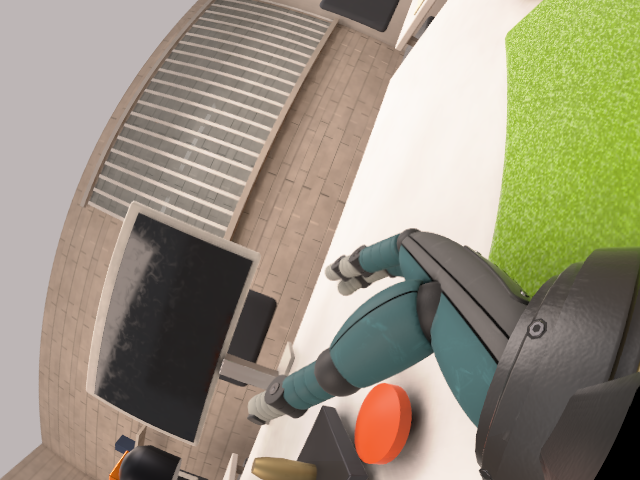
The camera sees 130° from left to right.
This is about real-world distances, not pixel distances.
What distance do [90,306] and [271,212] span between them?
2174 millimetres

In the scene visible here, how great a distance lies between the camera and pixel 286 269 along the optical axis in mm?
2551

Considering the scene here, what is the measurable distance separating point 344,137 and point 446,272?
2863 millimetres

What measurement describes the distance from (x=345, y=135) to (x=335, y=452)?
2.83 metres

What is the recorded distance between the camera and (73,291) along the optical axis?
2146 millimetres

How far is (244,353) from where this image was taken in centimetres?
124.9

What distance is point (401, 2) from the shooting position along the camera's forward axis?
2206mm

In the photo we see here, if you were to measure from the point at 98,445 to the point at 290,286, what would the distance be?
3240 mm

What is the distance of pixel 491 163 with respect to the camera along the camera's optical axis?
0.21 metres

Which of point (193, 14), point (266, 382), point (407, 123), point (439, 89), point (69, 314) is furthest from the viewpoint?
point (193, 14)

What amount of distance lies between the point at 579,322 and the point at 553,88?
0.17 m

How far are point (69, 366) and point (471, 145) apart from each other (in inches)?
149.70

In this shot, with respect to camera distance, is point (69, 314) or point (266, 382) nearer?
point (266, 382)

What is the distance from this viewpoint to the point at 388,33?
2.74 metres

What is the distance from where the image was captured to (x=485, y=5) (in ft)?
0.90

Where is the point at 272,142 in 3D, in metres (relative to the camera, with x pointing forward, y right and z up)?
(2.490, -0.442, 0.906)

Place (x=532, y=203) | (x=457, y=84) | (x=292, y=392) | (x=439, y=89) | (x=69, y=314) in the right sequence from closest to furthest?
(x=292, y=392) → (x=532, y=203) → (x=457, y=84) → (x=439, y=89) → (x=69, y=314)

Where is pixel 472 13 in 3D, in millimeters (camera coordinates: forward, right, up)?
(317, 258, 383)

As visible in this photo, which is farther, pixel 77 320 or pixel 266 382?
pixel 77 320

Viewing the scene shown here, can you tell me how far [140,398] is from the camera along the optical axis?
0.63m

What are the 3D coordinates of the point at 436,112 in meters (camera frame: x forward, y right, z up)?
(0.368, 0.175, 0.191)

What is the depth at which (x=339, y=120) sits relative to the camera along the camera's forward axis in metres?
2.73

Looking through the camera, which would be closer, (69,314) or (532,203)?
(532,203)
